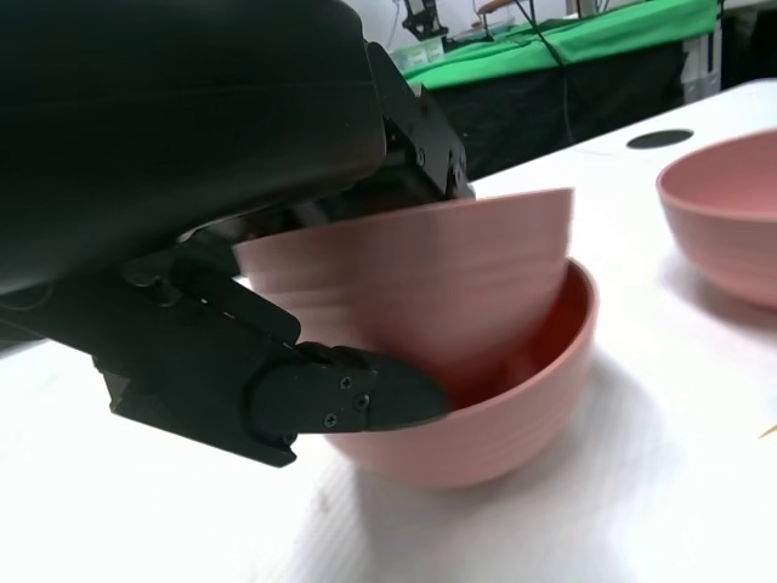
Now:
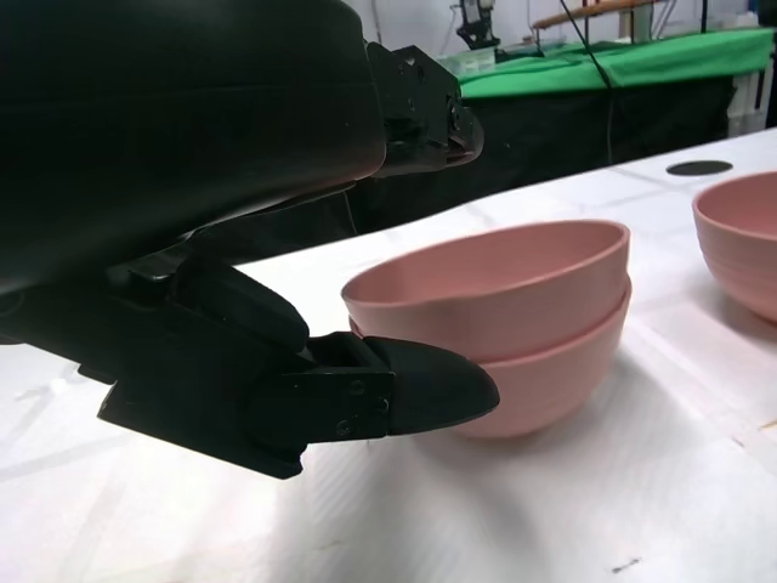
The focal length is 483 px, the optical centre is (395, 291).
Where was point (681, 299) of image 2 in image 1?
[658, 285]
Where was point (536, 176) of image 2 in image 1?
[498, 163]
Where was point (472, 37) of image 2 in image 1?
[419, 28]
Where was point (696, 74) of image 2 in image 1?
[646, 43]
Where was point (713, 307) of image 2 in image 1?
[692, 292]
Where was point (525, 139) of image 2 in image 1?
[482, 126]
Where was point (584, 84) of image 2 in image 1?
[535, 64]
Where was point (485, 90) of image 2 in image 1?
[436, 80]
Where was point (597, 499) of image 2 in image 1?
[585, 549]
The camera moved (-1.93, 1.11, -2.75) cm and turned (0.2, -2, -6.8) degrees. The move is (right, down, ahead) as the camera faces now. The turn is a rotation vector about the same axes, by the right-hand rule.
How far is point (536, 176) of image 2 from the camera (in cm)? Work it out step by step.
In image 1: (498, 163)
Lens distortion: small
Corrected for the turn = (498, 163) rotated by (-0.2, 2, 6.8) degrees = (530, 178)
Shift in x = 530 - 536 = -6 px, too small to triangulate
Depth ≈ 88.1 cm
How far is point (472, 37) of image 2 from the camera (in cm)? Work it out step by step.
In image 1: (419, 28)
Lens distortion: small
Corrected for the turn = (419, 28) rotated by (-0.2, 2, 6.8) degrees = (467, 35)
Shift in x = 467 - 472 = -5 px, too small to triangulate
Depth ≈ 121.4 cm
